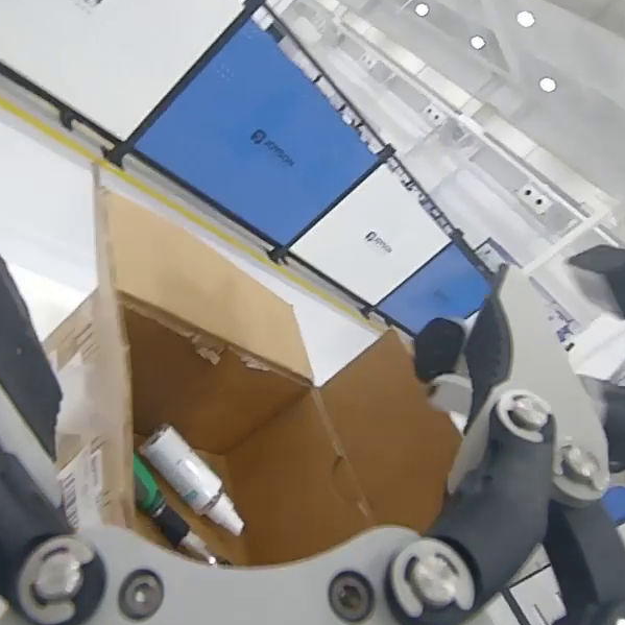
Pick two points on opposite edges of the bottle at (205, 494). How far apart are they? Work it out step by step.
Actual size ≈ 14.4 cm
Edge pixels: (152, 435), (240, 533)
Size in pixels = √((240 - 152)² + (533 - 435)²) = 132 px
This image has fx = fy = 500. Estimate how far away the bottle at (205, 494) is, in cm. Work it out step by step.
Depth = focal length × actual size / size in pixels = 500 × 14.4 / 132 = 54.5 cm
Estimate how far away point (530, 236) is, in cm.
622.1
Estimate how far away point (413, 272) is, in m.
4.340
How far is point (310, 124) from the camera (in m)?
3.001
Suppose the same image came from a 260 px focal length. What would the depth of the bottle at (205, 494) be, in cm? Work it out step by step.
Depth = focal length × actual size / size in pixels = 260 × 14.4 / 132 = 28.4 cm
